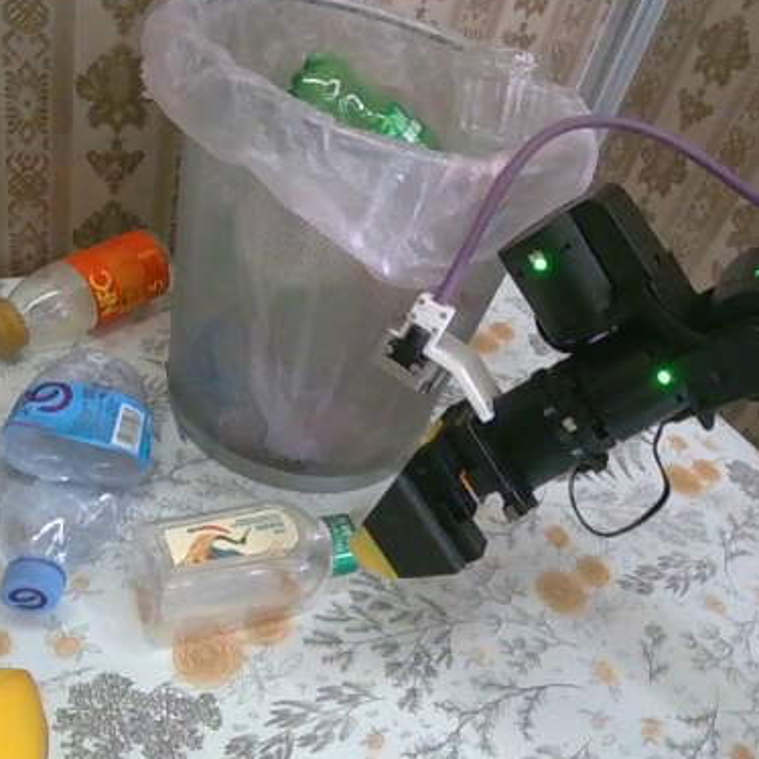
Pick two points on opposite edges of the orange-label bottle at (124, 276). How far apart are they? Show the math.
True size ≈ 5.4 cm
Opposite edges: (108, 243), (139, 305)
Size in the image = √((139 - 108)² + (305 - 243)²) = 69 px
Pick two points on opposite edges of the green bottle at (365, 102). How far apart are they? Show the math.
True size ≈ 11.1 cm
Opposite edges: (303, 68), (440, 143)
Size in the image = √((440 - 303)² + (143 - 68)²) = 156 px
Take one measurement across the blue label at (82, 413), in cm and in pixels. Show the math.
True size ≈ 8.4 cm
Opposite edges: (21, 396), (150, 433)
Size in the image = √((150 - 21)² + (433 - 396)²) = 134 px
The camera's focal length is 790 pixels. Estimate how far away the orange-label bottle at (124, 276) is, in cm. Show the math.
Depth = focal length × true size / size in the image = 790 × 5.4 / 69 = 61.8 cm
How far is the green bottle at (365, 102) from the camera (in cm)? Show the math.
Depth = focal length × true size / size in the image = 790 × 11.1 / 156 = 56.2 cm
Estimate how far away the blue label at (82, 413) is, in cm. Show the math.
Depth = focal length × true size / size in the image = 790 × 8.4 / 134 = 49.5 cm
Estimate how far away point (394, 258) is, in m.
0.410
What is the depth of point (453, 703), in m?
0.493
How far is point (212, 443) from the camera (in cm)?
57.9
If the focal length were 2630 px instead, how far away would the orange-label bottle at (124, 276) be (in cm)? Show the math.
Depth = focal length × true size / size in the image = 2630 × 5.4 / 69 = 205.8 cm
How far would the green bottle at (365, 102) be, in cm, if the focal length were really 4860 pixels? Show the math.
Depth = focal length × true size / size in the image = 4860 × 11.1 / 156 = 345.8 cm
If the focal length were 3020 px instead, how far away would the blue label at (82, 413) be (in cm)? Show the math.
Depth = focal length × true size / size in the image = 3020 × 8.4 / 134 = 189.3 cm
